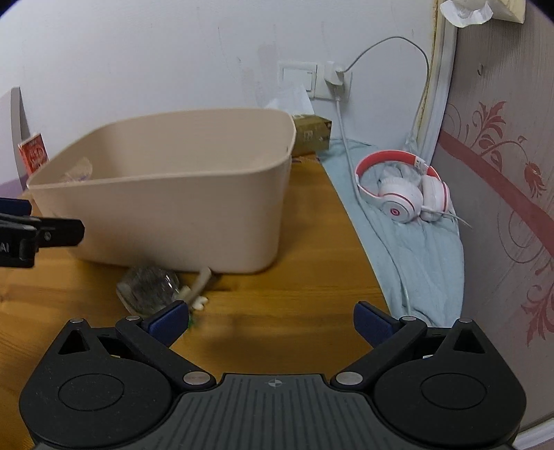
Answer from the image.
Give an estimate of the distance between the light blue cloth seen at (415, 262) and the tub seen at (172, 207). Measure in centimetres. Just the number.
41.7
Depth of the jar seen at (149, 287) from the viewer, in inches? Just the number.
8.3
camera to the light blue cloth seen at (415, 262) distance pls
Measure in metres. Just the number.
0.424
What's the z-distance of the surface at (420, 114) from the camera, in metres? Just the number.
0.568
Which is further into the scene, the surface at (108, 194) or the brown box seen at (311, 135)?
brown box seen at (311, 135)
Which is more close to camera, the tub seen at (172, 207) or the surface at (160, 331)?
surface at (160, 331)
